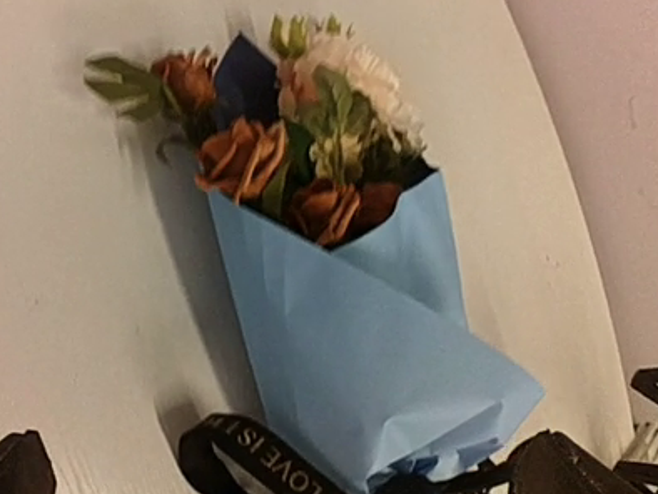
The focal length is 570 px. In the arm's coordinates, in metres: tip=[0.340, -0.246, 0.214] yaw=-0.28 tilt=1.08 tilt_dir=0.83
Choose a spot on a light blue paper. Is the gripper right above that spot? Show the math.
Light blue paper: at (378, 383)
Going straight down, the gripper lands at: (25, 436)
Offset right in the image ~ 0.137 m
Offset up in the image ~ 0.034 m
Image right, in the arm's axes = (cos(yaw), sin(yaw)) = (cos(-0.28), sin(-0.28)) = (0.961, -0.276)
Image up, in the arm's axes = (-sin(yaw), cos(yaw)) = (0.276, 0.961)
Move = offset right * image right + offset up * image up = 0.137 * (0.961, -0.276) + 0.034 * (0.276, 0.961) = (0.141, -0.005) m
New position = tip + move = (0.340, -0.246) + (0.141, -0.005) = (0.481, -0.251) m
Length of the move = sqrt(0.141**2 + (-0.005)**2) = 0.141 m
Lined up (within 0.02 m)? 0.141 >= 0.02, so no
